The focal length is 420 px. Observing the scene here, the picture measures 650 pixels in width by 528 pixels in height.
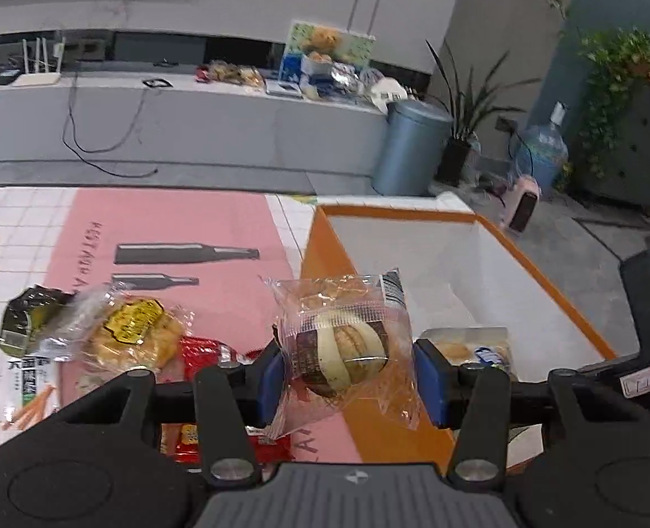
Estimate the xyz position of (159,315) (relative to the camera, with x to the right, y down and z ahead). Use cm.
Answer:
(-14.5, 4.5, 34.4)

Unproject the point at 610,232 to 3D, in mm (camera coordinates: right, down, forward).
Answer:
(1718, -180, 2098)

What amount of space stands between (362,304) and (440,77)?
79.61 inches

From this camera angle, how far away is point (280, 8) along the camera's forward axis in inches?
58.59

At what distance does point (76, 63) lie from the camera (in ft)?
4.37

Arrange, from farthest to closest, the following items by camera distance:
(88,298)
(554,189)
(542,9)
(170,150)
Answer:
(554,189) > (542,9) > (170,150) > (88,298)

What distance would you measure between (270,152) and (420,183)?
618 mm

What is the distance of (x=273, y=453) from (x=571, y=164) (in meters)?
2.75

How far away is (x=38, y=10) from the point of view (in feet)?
3.81

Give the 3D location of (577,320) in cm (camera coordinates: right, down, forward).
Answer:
(23.7, 5.6, 34.1)

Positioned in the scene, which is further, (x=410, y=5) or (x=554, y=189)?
(x=554, y=189)

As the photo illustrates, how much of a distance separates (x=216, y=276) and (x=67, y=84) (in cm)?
131.2

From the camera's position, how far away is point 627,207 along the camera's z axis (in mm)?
2669

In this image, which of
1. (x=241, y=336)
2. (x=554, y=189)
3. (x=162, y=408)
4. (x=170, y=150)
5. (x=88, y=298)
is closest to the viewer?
(x=162, y=408)

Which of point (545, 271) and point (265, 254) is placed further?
point (545, 271)

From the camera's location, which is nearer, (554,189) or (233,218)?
(233,218)

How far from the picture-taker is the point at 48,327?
0.30 m

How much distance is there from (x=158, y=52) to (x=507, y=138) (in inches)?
75.07

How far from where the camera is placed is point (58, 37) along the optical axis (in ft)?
4.12

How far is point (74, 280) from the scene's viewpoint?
392mm

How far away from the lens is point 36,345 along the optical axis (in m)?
0.29

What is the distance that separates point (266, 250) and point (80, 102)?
124.8 centimetres

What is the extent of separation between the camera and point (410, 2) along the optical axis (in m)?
1.59
